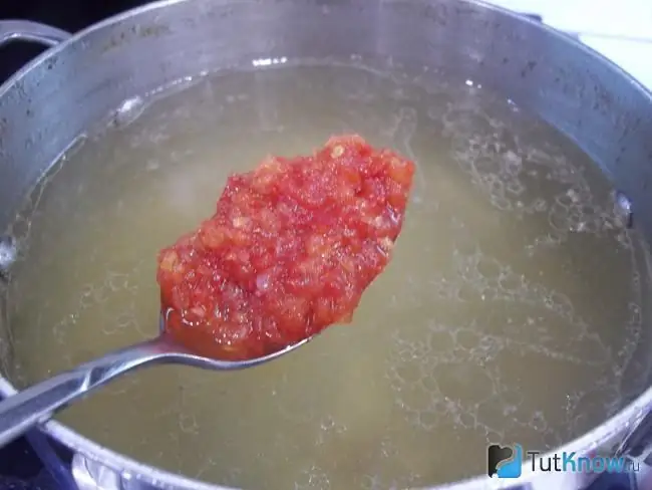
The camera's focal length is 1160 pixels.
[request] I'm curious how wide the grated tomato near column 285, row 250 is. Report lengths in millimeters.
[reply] That'd be about 41 mm.
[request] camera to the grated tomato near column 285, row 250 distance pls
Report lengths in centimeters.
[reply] Estimated at 25.4 cm.
